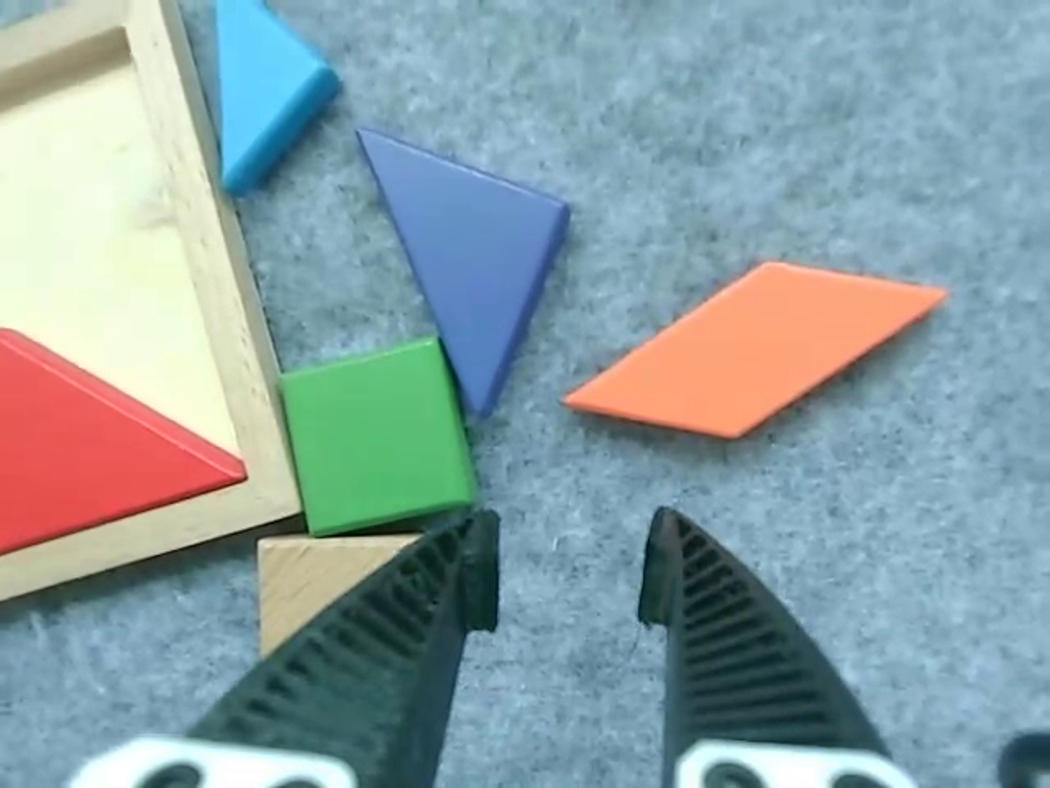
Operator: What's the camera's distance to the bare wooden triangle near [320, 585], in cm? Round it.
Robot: 16 cm
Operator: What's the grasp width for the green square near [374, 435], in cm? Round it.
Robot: 4 cm
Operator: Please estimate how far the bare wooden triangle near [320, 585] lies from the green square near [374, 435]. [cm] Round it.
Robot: 3 cm
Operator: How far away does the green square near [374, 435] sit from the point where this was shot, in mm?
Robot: 156 mm
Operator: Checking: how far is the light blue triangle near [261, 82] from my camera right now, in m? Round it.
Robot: 0.16 m
